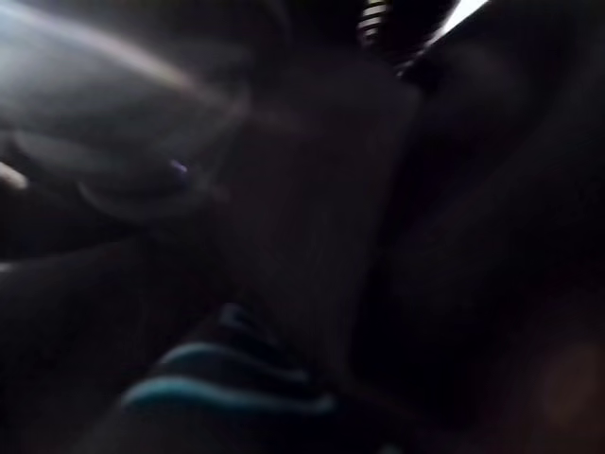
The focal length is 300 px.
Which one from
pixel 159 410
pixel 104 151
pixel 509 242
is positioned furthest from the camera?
pixel 104 151

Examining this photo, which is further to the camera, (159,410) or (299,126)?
(299,126)

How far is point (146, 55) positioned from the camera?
2.75 inches

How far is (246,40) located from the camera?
7.2 cm

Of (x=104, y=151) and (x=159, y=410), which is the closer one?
(x=159, y=410)

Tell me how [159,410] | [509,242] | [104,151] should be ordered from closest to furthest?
[159,410] < [509,242] < [104,151]

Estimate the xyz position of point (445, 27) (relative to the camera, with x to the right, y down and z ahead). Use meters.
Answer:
(0.081, -0.109, 0.153)

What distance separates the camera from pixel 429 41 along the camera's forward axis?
0.09 meters

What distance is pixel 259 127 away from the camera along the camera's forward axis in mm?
71

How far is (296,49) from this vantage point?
0.07 m

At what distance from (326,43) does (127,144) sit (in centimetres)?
5.5

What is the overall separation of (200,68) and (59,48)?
3.1cm

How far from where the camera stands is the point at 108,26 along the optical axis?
6.7 centimetres

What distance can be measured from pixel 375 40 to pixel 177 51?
0.187ft

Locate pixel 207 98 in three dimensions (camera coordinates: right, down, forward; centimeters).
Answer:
(-2.0, -3.4, 7.2)

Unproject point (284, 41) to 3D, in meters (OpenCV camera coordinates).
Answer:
(-0.001, -0.050, 0.074)

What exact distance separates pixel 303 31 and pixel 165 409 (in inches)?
3.30

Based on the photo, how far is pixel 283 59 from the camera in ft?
0.24

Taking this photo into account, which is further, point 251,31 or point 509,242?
point 251,31

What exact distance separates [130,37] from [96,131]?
0.02 metres

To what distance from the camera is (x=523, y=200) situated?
0.06 metres

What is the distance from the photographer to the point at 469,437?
0.138 feet
